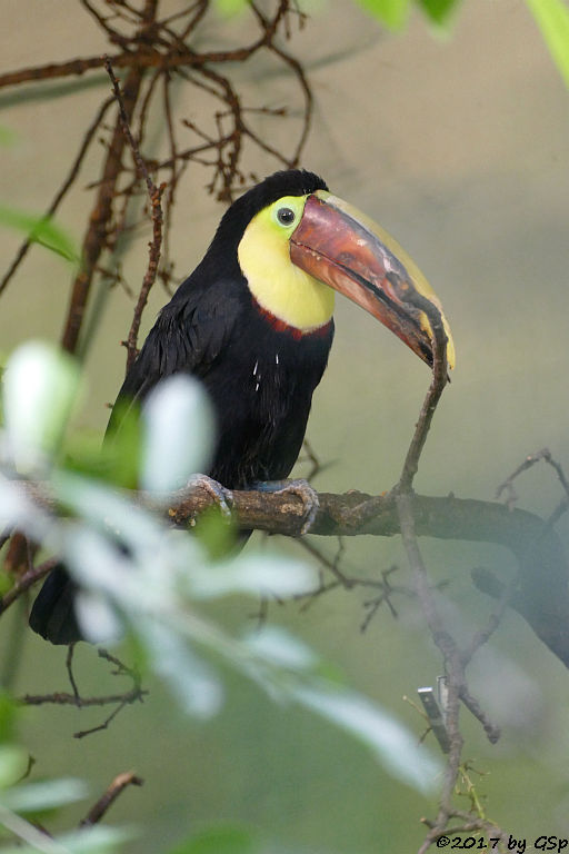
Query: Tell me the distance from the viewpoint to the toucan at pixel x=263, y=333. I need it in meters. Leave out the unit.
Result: 1.174
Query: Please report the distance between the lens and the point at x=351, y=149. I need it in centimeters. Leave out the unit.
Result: 127.8
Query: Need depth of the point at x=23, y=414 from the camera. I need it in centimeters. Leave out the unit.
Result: 58.7
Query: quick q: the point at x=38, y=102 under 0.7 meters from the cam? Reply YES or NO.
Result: NO.
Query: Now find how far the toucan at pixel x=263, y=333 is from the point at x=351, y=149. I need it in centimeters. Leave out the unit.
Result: 21.1
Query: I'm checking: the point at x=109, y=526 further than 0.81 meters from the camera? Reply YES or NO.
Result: NO.
